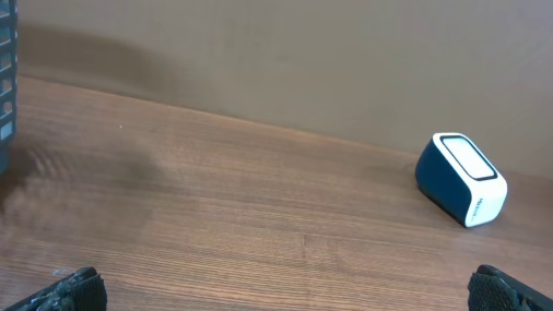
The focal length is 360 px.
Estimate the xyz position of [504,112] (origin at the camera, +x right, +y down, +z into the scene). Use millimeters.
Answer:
(412, -77, 623)

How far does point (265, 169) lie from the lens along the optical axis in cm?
49.0

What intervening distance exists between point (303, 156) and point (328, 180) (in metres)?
0.07

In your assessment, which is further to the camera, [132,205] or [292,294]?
[132,205]

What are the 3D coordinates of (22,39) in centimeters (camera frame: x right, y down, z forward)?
(-39.5, -18.0, 56.5)

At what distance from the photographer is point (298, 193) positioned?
0.46 meters

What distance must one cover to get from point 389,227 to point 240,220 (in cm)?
18.6

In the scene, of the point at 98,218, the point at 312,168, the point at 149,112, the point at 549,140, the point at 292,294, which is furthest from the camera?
the point at 549,140

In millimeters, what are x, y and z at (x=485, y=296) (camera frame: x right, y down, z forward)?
(52, 35, 85)

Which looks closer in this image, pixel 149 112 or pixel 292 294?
pixel 292 294

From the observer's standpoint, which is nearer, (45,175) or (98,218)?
(98,218)

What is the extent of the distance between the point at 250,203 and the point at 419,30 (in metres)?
0.39

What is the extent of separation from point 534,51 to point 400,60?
0.23 m

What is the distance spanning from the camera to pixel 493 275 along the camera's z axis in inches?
3.31

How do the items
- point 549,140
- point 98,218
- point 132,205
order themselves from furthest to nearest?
point 549,140, point 132,205, point 98,218

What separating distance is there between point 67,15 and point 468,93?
662 mm

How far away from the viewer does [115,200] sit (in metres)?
0.37

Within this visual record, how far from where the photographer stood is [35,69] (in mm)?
586

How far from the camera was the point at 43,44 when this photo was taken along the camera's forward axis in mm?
568

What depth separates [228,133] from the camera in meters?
0.56

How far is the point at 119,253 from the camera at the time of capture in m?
0.31

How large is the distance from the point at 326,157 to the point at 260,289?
29.3cm

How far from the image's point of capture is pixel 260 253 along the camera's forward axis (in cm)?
34.7
